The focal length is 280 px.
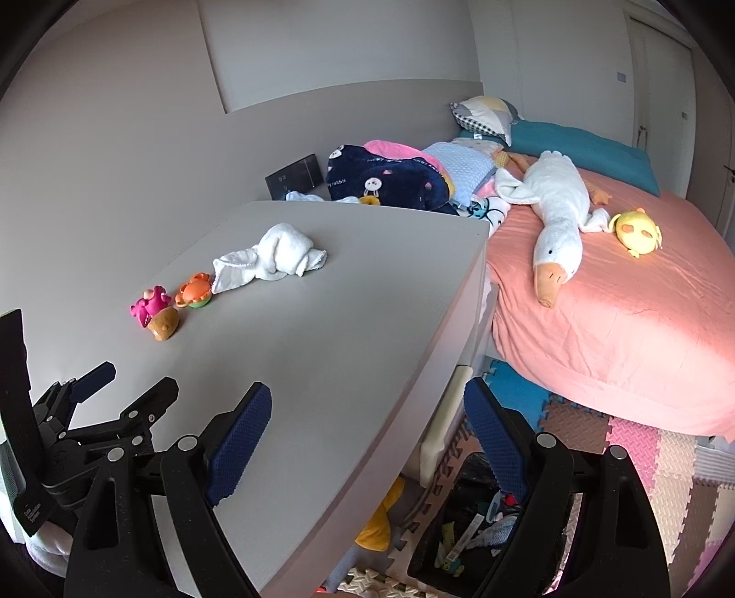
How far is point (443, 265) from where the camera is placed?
0.284m

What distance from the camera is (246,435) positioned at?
88 millimetres

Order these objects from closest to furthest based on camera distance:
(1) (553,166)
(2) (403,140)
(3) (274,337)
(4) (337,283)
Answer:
1. (3) (274,337)
2. (4) (337,283)
3. (1) (553,166)
4. (2) (403,140)

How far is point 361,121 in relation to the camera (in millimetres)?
768

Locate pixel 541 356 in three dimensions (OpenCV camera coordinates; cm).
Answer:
(52.7, 14.1, 72.8)

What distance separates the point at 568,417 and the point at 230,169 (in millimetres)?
1231

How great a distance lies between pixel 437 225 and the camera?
1.127 feet

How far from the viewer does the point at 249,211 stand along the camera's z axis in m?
0.525

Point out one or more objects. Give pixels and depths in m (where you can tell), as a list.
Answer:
- black trash bin (464, 525): 0.586 m
- yellow plush toy (375, 529): 0.625 m
- bed (643, 322)
- yellow chick plush (636, 231)
- white goose plush (558, 216): 0.658 m
- foam floor mat (643, 442)

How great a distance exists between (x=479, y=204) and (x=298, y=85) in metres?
0.608

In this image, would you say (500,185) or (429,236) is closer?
(429,236)

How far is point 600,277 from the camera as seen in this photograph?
1.907 feet

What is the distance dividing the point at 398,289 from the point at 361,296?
0.116ft

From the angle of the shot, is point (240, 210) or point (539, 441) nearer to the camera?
point (539, 441)

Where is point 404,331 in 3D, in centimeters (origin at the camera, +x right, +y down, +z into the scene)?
(3.1, 1.9, 23.3)

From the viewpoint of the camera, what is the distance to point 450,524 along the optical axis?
1.962 feet

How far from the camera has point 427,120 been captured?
1.130 m

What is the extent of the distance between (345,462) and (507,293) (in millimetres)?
662
